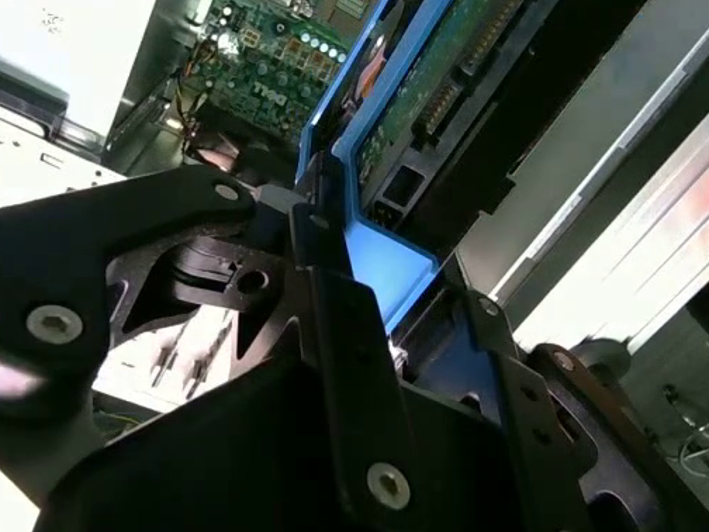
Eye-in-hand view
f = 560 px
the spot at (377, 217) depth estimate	0.141 metres
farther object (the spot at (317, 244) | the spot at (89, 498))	The spot at (317, 244)
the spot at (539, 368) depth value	0.122 metres
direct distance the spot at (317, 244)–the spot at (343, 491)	0.060 metres
